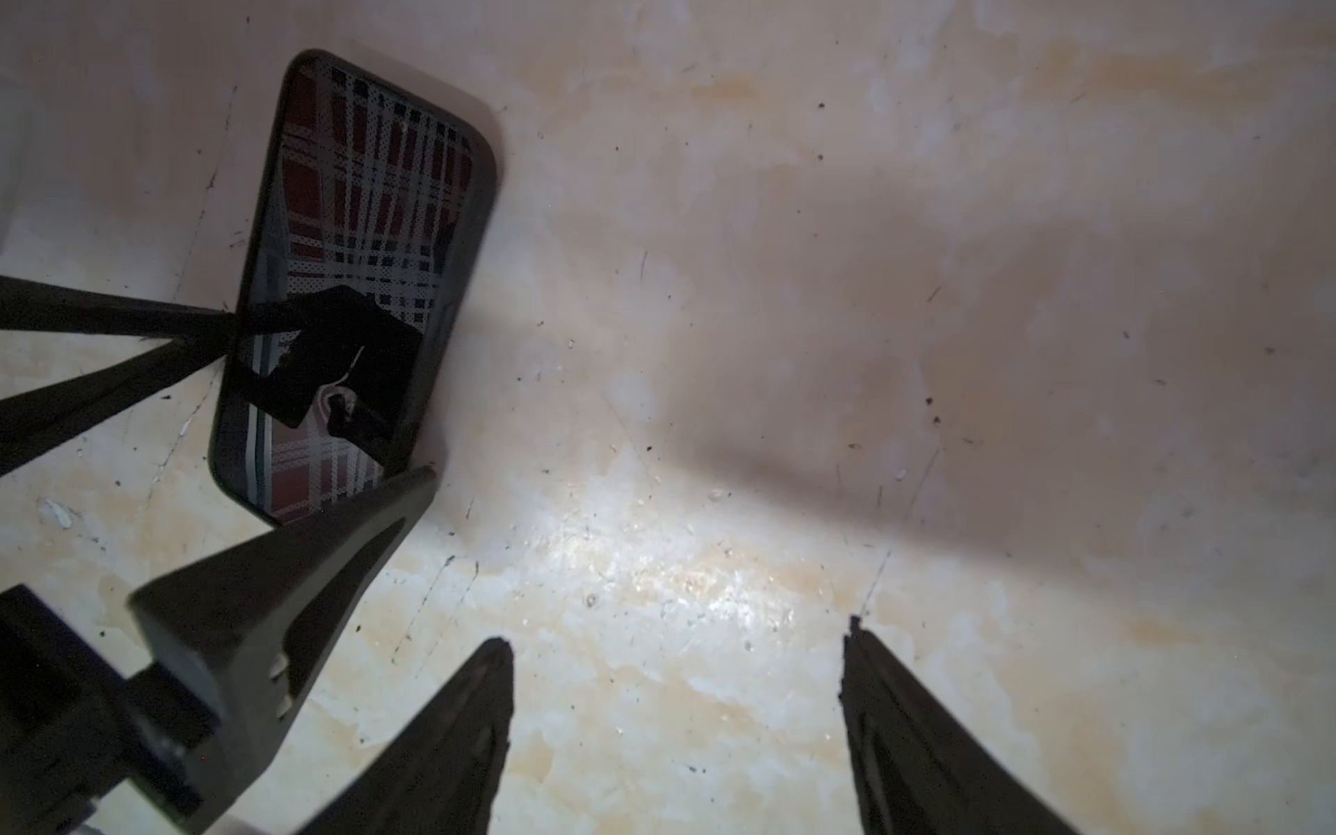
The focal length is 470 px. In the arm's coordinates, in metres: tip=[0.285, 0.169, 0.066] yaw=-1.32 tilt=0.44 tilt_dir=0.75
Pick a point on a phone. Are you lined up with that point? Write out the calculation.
Phone: pixel (353, 289)
Where the gripper would land: (709, 562)
Gap right in the image ≈ -0.121 m
Gap up in the image ≈ 0.081 m
Image right, in the arm's axes = (cos(yaw), sin(yaw)) = (cos(-1.32), sin(-1.32)) = (0.248, -0.969)
Image up, in the arm's axes = (-sin(yaw), cos(yaw)) = (0.969, 0.248)
Move = gap right × image right + gap up × image up = -0.121 × (0.248, -0.969) + 0.081 × (0.969, 0.248) = (0.048, 0.137) m
Target = tip + move = (0.285, 0.169) + (0.048, 0.137) = (0.333, 0.306) m
Distance to move = √(0.048² + 0.137²) = 0.145 m
Lined up (within 0.02 m)? 0.145 ≥ 0.02, so no
